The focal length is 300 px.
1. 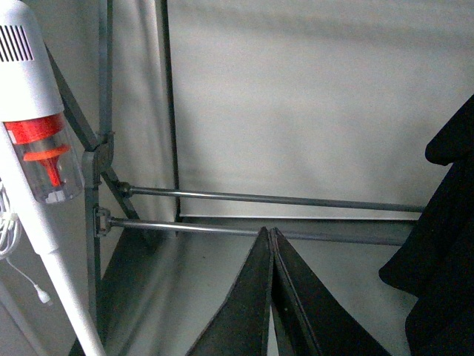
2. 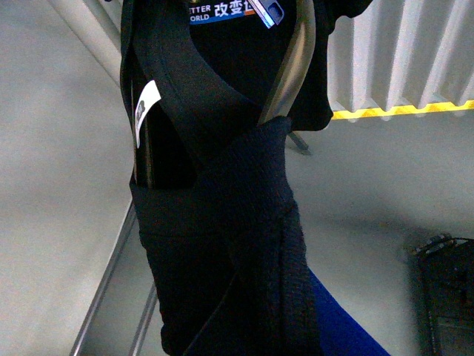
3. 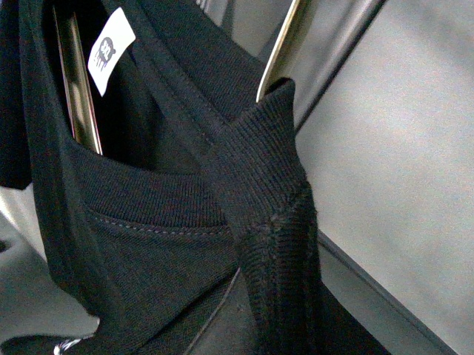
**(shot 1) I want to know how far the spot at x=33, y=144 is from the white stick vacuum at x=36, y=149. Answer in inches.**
0.4 inches

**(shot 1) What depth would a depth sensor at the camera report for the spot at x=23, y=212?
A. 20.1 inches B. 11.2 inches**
A

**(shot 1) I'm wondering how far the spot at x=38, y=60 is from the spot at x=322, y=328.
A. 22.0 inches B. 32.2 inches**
A

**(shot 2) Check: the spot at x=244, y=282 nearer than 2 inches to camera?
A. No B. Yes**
A

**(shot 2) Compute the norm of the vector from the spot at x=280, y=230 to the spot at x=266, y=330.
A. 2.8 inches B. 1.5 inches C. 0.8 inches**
C

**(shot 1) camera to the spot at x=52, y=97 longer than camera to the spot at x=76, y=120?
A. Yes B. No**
B

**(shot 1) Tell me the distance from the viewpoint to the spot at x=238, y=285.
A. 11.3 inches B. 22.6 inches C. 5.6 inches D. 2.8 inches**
D

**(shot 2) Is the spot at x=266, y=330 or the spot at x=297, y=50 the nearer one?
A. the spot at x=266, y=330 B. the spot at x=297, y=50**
A

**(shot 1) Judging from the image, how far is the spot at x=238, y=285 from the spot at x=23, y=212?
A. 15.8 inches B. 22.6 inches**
B

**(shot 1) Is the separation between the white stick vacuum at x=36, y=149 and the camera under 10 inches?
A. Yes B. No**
B

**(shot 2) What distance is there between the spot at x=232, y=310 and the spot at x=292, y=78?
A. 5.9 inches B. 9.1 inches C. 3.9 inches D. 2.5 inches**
D

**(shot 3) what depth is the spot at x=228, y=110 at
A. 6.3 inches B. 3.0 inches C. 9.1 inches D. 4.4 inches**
B

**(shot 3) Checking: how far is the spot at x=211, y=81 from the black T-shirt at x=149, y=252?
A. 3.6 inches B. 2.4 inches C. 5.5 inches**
B

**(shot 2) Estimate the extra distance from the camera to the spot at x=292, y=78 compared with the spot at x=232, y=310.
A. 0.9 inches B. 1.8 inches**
A

